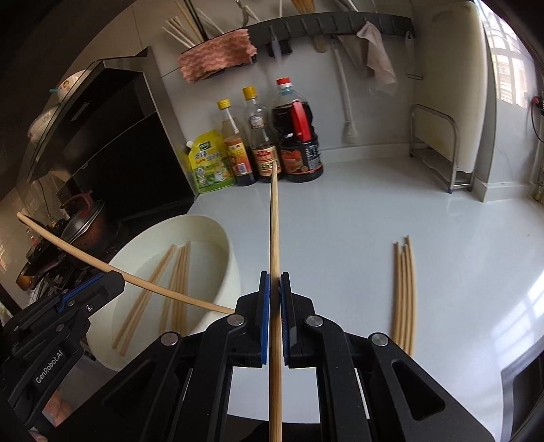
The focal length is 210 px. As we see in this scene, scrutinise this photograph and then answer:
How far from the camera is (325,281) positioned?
0.280 metres

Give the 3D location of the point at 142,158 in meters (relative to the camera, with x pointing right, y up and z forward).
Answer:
(-0.399, 0.224, 0.520)

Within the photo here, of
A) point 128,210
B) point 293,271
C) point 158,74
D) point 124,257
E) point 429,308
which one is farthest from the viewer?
point 128,210

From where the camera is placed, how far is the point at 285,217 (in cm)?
41.6

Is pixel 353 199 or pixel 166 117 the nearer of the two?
pixel 353 199

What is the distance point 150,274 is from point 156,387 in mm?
363

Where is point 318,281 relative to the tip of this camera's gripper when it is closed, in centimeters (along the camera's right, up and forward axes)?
(6.2, -3.2, 15.5)

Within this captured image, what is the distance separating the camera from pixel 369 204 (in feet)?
1.243

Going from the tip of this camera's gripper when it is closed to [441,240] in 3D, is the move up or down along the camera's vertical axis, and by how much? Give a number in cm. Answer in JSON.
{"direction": "up", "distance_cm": 2.2}

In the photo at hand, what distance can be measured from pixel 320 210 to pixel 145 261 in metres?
0.373

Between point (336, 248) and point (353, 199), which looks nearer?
point (336, 248)

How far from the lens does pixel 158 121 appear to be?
445 mm

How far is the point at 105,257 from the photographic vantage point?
16.04 inches

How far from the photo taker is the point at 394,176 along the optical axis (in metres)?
0.433

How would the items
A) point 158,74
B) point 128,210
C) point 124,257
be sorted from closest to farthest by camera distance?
point 124,257
point 158,74
point 128,210

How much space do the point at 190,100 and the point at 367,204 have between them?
54.1 centimetres

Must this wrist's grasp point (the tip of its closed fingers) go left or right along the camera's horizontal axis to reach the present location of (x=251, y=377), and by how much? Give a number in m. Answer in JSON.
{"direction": "left", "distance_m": 0.027}

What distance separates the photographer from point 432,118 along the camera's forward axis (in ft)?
1.056

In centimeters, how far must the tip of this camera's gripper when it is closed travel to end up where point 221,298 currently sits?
9.8

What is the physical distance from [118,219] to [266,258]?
2.386 feet

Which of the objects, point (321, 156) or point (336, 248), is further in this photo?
point (321, 156)

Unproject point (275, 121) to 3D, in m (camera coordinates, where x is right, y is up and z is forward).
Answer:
(0.006, 0.255, 0.437)

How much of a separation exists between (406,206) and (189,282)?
41.3cm

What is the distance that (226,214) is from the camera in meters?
0.483

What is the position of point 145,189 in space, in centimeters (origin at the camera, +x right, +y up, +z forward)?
(-42.3, 14.1, 59.4)

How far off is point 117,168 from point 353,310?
770 millimetres

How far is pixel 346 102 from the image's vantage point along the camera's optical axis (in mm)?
447
